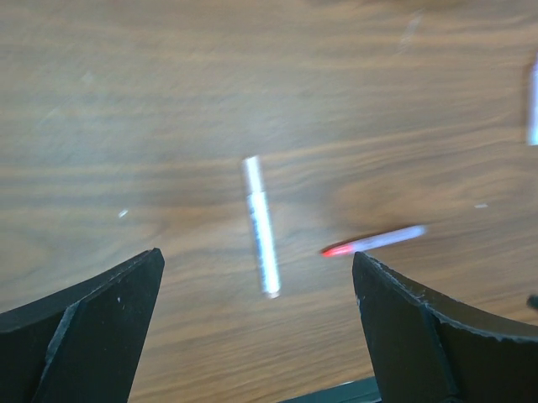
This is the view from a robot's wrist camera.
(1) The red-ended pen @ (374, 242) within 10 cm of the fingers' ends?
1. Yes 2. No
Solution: 2. No
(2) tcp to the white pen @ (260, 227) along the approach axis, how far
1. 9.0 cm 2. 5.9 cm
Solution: 1. 9.0 cm
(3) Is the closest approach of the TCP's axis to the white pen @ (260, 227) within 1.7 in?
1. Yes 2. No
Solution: 2. No
